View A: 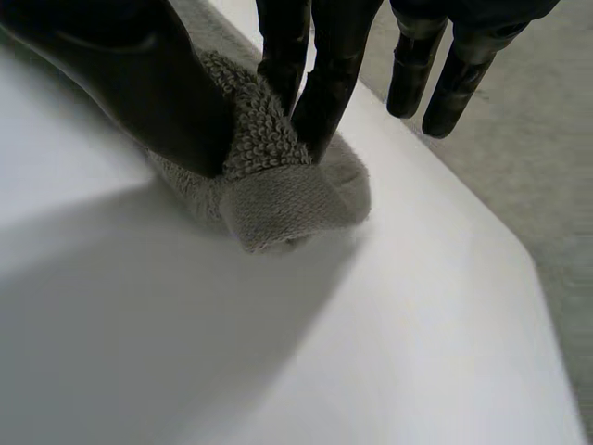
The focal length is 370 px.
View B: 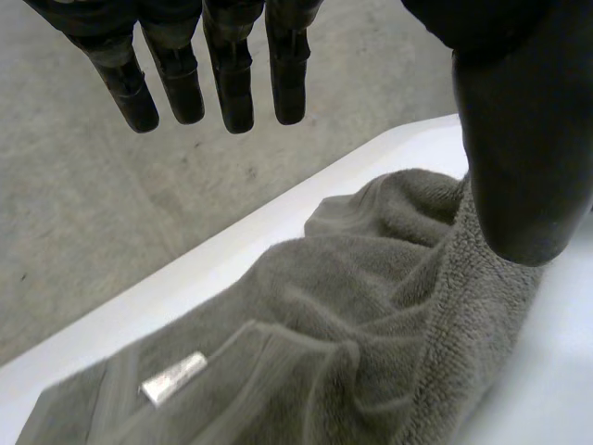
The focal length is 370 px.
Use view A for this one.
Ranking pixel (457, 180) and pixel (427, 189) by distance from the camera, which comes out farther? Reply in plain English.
Pixel (457, 180) sits farther back.
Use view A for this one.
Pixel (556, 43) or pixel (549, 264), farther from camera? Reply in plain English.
It would be pixel (549, 264).
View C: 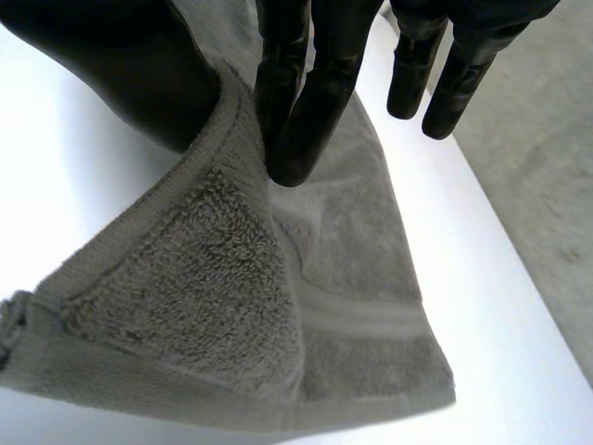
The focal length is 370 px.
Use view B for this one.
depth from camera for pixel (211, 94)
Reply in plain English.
About 69.4cm.
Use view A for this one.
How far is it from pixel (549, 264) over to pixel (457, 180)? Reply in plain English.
Straight line: 19.5cm.
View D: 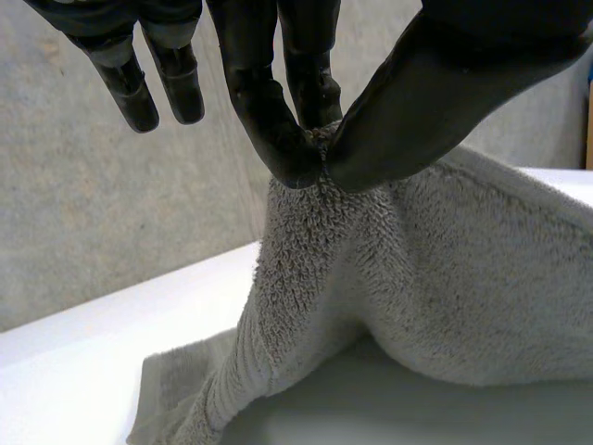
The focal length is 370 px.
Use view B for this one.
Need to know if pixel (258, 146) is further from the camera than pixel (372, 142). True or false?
false
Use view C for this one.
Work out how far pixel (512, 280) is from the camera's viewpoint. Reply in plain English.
Approximately 61.0cm.
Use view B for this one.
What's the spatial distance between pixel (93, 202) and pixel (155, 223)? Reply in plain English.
roughly 10.5cm
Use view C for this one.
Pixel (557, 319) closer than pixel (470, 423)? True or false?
false
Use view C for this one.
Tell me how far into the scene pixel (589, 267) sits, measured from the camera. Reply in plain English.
It's 58.3cm away.
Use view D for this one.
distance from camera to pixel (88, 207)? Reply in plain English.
Close to 62.2cm.
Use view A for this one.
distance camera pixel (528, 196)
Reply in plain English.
55.8cm, roughly.
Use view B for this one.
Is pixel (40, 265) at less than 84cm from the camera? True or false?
true
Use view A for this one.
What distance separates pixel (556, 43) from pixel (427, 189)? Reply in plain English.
It comes to 26.8cm.
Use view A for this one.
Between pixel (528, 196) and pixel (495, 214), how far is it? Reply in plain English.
They're about 5.3cm apart.
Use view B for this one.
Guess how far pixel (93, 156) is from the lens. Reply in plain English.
The camera is 58.9cm from pixel (93, 156).
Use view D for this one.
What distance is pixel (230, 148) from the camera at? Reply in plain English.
Roughly 71.5cm from the viewpoint.
